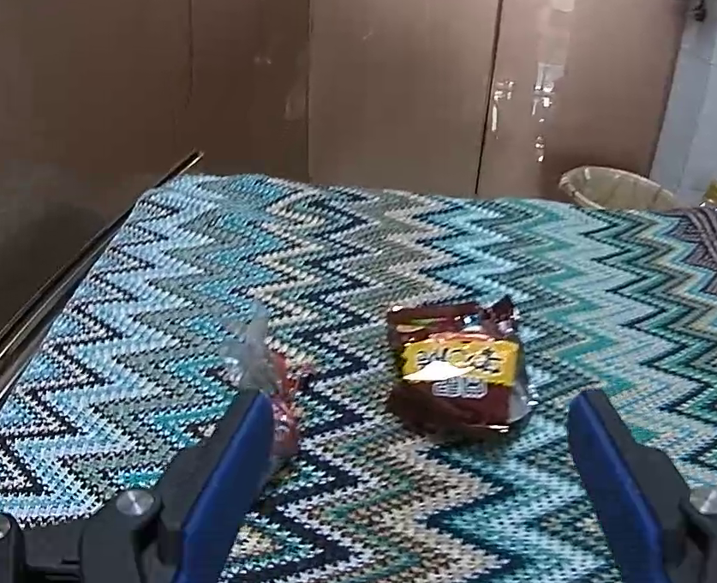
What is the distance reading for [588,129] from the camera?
1174 mm

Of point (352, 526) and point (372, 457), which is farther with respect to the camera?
point (372, 457)

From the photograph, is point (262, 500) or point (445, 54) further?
point (445, 54)

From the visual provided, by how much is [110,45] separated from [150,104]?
11.7cm

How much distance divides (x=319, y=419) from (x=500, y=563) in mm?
127

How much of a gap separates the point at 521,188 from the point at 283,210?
38.30 inches

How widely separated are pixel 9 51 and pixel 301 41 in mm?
887

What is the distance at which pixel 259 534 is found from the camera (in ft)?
0.758

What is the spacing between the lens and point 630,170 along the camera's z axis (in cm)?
120.7

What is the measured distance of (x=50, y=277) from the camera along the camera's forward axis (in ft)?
1.475

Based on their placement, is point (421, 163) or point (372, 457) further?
point (421, 163)

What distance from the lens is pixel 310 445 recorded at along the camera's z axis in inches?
10.89

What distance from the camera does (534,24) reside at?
1.054m

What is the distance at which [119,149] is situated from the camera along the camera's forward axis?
0.537m

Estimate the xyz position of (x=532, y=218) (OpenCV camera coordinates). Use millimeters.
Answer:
(165, -69, 479)

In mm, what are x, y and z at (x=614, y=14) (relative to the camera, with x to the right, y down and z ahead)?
(583, -645, 993)

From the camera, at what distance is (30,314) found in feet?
1.379

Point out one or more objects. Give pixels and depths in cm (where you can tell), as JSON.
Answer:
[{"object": "zigzag cloth", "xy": [430, 580], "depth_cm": 21.2}, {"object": "small crumpled red-and-clear wrapper", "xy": [269, 376]}]
